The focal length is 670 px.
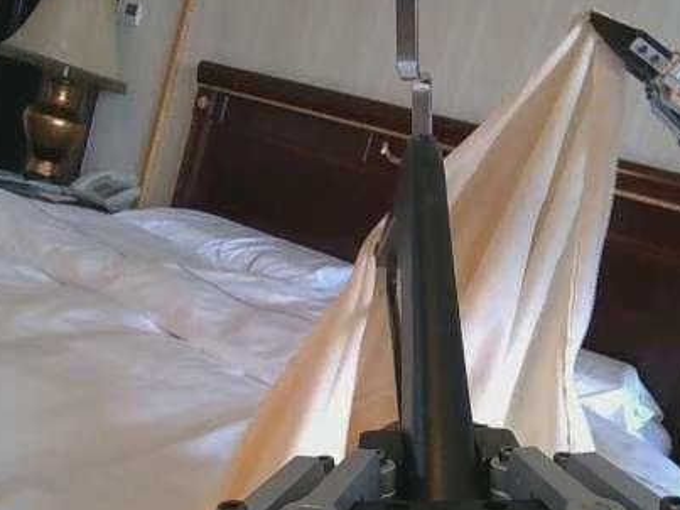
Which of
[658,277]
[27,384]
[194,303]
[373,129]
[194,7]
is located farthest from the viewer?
[194,7]

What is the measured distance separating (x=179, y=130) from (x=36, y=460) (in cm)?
211.3

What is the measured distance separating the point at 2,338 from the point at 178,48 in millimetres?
1973

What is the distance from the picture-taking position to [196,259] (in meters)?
1.576

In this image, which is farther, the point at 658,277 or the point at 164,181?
the point at 164,181

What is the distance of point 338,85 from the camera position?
228.3cm

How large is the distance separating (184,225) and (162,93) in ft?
2.732

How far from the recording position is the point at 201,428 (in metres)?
0.794

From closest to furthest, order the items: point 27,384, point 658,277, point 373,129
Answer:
point 27,384 < point 658,277 < point 373,129

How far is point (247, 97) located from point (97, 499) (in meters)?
1.958

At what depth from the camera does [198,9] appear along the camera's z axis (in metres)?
2.608

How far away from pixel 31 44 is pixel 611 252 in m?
2.087

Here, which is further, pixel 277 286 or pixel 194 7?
pixel 194 7

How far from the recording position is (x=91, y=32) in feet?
8.305

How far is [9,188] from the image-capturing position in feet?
7.508

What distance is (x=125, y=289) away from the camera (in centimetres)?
122.5

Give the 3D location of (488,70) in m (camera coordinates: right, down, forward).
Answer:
(0.455, -0.563, 2.025)

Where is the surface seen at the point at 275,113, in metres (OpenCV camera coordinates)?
(-0.216, -0.483, 2.343)

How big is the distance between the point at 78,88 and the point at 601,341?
2105 mm

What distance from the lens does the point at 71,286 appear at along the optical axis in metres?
1.223

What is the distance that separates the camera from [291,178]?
2.305 metres

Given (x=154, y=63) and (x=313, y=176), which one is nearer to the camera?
(x=313, y=176)

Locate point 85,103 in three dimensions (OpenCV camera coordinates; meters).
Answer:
(-0.997, -0.592, 2.737)
